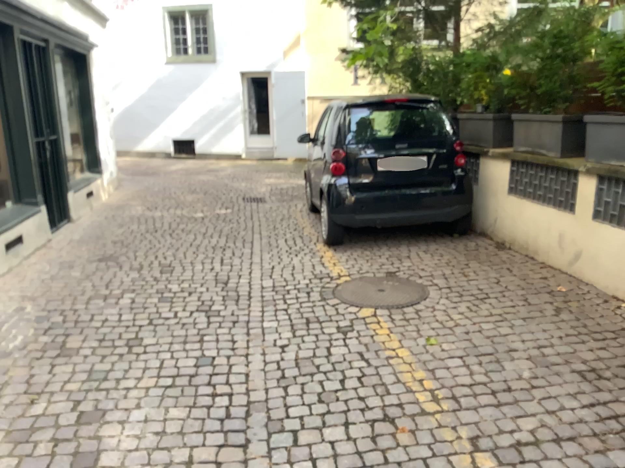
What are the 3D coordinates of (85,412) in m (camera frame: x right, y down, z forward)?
(-1.03, 0.83, 2.38)

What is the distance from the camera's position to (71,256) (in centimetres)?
485

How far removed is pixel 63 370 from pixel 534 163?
4.01 metres

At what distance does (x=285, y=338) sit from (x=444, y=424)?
1.19m

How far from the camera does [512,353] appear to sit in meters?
2.86

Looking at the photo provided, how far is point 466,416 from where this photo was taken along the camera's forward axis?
7.58ft

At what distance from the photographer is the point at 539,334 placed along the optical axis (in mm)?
3070

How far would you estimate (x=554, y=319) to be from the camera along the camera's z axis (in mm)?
3260

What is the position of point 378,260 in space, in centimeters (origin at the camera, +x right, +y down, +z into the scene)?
(65, 24, 463)

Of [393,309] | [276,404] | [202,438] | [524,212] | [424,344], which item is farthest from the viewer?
[524,212]

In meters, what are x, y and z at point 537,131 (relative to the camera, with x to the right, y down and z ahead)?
(2.05, -0.92, 4.55)

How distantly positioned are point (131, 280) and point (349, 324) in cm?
191

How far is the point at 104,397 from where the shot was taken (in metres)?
2.50

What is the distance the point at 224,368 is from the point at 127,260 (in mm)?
2281

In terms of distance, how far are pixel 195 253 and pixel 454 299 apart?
2517 mm

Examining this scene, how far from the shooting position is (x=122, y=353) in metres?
2.95

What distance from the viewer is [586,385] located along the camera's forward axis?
2508 mm

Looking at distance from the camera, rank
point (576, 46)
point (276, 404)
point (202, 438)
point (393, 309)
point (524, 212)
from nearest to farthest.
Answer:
point (202, 438) < point (276, 404) < point (393, 309) < point (576, 46) < point (524, 212)

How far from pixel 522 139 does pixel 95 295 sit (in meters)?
3.94

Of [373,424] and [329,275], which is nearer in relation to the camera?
[373,424]

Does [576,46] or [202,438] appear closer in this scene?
[202,438]

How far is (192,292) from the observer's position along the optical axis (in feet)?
12.9
